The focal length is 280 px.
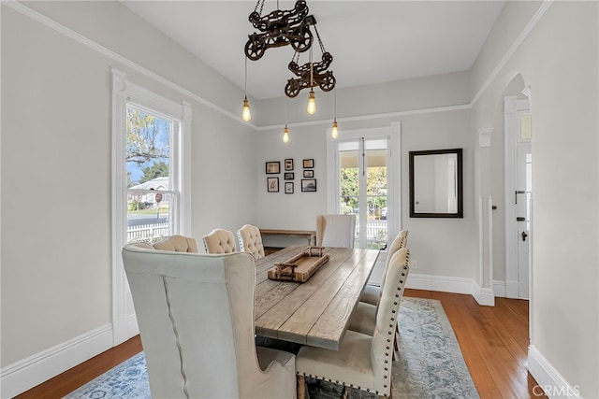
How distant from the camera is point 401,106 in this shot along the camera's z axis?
4.17 m

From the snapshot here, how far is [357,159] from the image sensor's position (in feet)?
14.5

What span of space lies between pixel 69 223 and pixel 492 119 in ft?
14.2

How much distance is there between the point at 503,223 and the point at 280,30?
3620 millimetres

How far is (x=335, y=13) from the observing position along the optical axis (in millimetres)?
2688

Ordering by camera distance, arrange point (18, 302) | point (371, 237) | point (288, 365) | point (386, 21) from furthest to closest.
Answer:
point (371, 237)
point (386, 21)
point (18, 302)
point (288, 365)

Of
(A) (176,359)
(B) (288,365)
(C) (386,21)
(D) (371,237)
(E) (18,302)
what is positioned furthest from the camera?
(D) (371,237)

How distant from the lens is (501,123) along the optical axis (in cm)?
366

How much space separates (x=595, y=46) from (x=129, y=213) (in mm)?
3519

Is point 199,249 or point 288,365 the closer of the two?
point 288,365

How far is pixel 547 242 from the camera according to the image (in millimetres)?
1910

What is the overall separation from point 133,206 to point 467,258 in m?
4.17

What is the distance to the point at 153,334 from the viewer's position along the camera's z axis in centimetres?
120

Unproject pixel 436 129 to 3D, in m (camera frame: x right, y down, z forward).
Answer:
(1.96, -1.00, 4.00)

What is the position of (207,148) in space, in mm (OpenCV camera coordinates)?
(-1220, -681, 3709)

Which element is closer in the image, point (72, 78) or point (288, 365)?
point (288, 365)

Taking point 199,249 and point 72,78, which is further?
point 199,249

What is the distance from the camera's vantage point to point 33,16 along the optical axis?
1.96m

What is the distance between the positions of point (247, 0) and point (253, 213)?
10.2ft

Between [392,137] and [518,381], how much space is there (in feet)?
10.3

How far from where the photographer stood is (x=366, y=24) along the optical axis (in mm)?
2877

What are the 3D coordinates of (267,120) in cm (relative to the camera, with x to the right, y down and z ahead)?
(-56, -139, 490)

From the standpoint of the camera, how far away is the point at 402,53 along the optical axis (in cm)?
346
